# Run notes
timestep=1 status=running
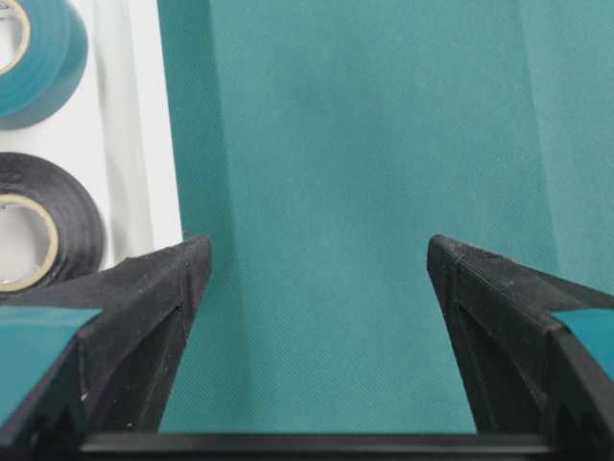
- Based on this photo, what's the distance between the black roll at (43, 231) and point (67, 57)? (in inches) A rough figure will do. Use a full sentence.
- A straight line from the black roll at (43, 231) to point (67, 57) would be 3 in long.
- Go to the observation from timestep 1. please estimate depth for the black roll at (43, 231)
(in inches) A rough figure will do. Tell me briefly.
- The depth of the black roll at (43, 231) is 10 in.
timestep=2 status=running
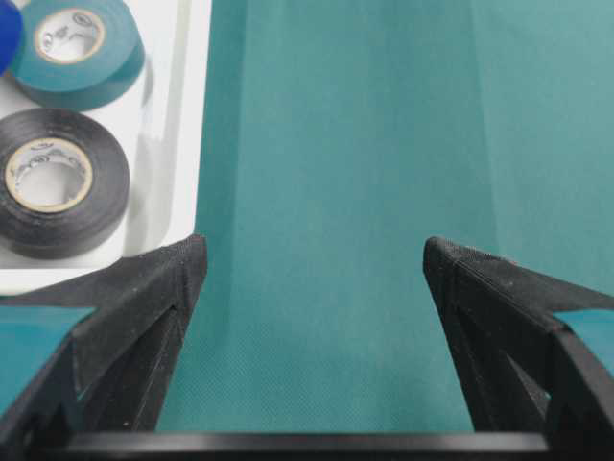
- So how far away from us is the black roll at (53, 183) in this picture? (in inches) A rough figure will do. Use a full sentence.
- The distance between the lens and the black roll at (53, 183) is 12 in.
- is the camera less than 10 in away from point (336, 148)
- no
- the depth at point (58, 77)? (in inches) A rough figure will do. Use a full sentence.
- Seen from the camera, point (58, 77) lies at a depth of 12 in.
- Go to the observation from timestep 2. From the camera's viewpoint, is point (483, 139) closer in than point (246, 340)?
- no
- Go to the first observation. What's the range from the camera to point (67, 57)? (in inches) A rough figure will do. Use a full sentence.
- The distance from the camera to point (67, 57) comes out to 10 in.
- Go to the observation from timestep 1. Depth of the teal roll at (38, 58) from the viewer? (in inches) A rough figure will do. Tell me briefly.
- The depth at the teal roll at (38, 58) is 10 in.
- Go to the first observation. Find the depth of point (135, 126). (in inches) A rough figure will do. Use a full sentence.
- Relative to the camera, point (135, 126) sits at a depth of 10 in.
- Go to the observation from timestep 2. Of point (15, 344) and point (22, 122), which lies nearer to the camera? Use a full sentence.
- Between point (15, 344) and point (22, 122), the lens is nearest to point (15, 344).
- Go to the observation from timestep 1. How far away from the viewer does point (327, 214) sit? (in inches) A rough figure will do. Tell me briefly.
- Looking through the camera, point (327, 214) is about 10 in away.
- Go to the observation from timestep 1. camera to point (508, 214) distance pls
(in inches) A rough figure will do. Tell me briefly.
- Point (508, 214) has a depth from the camera of 10 in.
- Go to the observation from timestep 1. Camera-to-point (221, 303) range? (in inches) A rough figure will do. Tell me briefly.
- Point (221, 303) appears at a camera distance of 10 in.
